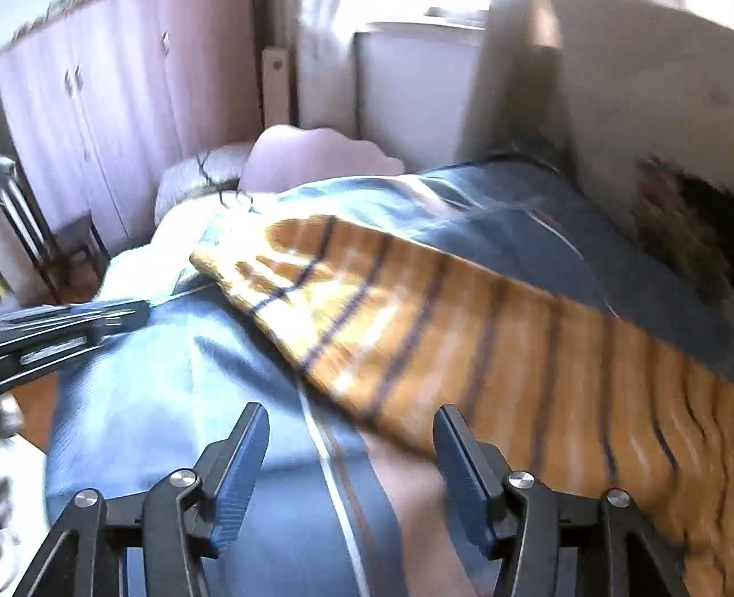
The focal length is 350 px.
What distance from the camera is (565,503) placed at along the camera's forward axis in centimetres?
6.5

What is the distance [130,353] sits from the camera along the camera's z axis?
171 mm

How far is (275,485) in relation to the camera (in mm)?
134

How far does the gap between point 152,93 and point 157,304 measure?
1.474 metres

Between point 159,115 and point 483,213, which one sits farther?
point 159,115

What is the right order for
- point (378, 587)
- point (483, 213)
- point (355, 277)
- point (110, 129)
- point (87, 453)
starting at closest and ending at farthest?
1. point (378, 587)
2. point (87, 453)
3. point (355, 277)
4. point (483, 213)
5. point (110, 129)

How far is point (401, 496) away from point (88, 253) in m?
1.794

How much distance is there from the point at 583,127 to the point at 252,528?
1.372 feet

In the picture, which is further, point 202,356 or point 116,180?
point 116,180

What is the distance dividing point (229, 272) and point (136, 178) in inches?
62.94

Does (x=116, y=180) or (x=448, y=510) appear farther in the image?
(x=116, y=180)

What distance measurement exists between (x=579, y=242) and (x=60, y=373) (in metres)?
0.395

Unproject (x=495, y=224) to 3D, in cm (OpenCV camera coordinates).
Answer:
(10.4, -6.0, 27.0)

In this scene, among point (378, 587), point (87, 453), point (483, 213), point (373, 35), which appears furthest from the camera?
point (373, 35)

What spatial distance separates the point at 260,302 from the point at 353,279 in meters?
0.059

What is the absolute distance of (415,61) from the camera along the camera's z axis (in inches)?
24.25

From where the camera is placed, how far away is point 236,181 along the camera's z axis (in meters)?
1.014

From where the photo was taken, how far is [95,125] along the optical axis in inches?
41.82

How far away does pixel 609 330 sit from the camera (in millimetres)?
188

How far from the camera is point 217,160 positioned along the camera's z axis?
1.145 meters

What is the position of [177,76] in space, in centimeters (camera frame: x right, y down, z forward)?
(-76.8, -94.5, 110.2)

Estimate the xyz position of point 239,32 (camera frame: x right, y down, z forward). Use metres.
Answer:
(-0.498, -1.098, 1.072)

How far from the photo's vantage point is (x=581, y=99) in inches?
10.29
